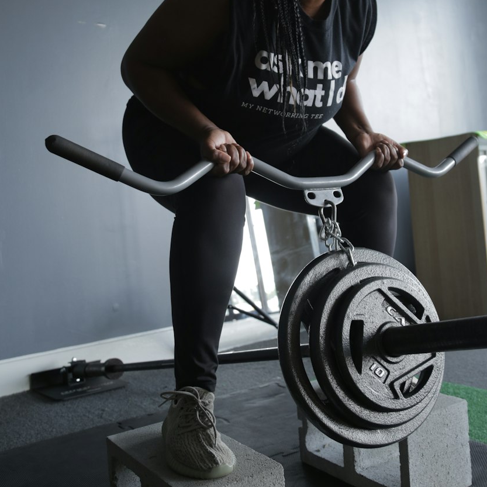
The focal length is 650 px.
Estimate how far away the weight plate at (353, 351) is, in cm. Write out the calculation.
Opposite edges: (357, 248), (357, 447)
Real size ~ 29.2 cm
Size in the image = 447 - 248 = 199 px
Depth = focal length * real size / size in the image = 650 * 29.2 / 199 = 95.4 cm
